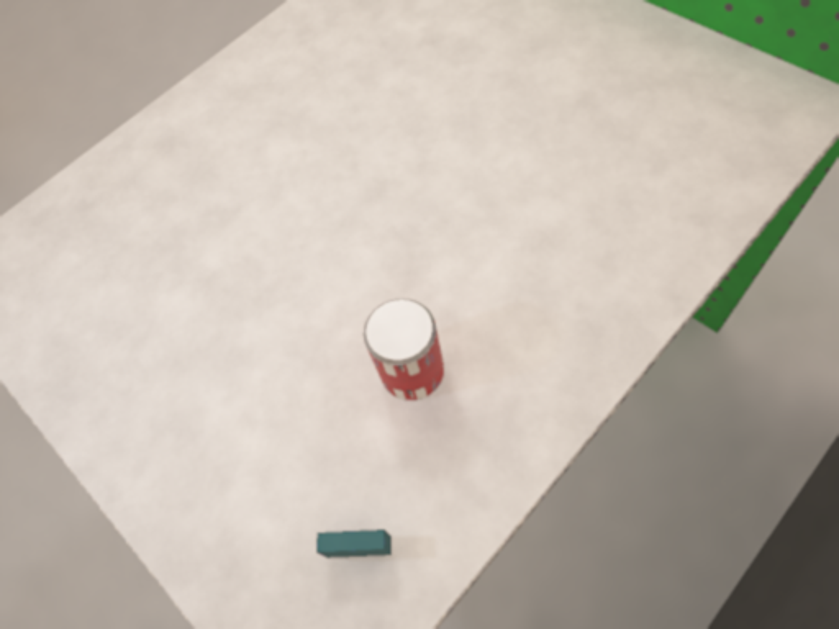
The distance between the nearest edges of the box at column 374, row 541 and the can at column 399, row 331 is 144 mm.
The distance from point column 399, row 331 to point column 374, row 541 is 202 mm.
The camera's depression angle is 62 deg.
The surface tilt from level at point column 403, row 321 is 0 deg.
